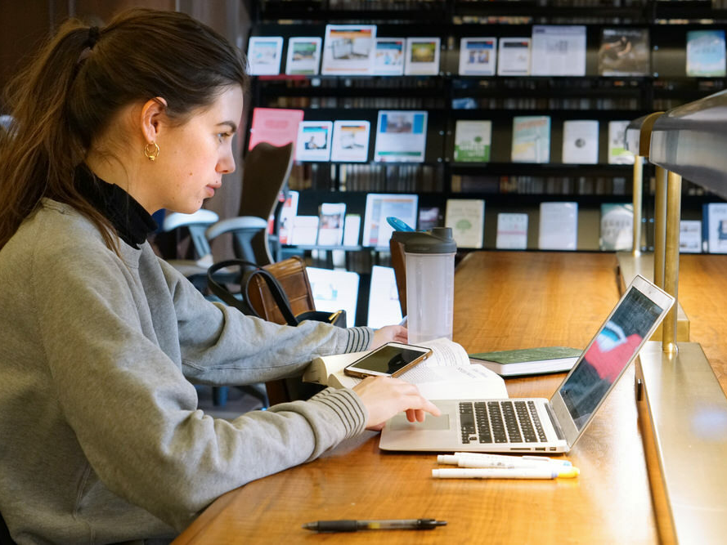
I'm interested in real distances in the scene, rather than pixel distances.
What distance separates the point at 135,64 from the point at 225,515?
0.56m

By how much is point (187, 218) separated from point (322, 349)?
2572 mm

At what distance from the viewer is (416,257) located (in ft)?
5.17

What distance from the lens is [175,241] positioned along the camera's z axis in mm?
4277

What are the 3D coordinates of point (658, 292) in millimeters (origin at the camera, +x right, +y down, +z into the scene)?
(348, 24, 1032)

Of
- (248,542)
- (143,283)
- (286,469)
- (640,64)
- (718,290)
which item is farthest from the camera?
(640,64)

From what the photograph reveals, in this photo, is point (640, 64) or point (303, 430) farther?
point (640, 64)

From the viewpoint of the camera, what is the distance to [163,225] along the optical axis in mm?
3978

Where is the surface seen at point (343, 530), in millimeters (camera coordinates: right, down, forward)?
(-19, 238, 802)

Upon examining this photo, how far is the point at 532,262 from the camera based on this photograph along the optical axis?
2949 millimetres

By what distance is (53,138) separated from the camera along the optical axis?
1.08m

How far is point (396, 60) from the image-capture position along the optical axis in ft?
16.9

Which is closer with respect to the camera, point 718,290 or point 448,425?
point 448,425

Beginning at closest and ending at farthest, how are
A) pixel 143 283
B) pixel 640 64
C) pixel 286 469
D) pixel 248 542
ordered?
1. pixel 248 542
2. pixel 286 469
3. pixel 143 283
4. pixel 640 64

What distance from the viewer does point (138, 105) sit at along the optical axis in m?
1.08

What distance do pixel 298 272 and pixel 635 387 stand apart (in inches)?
39.5

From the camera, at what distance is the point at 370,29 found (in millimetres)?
5170

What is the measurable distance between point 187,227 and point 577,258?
2.05 meters

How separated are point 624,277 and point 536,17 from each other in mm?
3248

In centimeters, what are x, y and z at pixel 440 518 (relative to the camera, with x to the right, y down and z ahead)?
(7, 24, 84)

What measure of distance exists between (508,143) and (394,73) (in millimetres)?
787

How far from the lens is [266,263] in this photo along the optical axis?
3.95 m

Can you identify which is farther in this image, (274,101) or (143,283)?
(274,101)
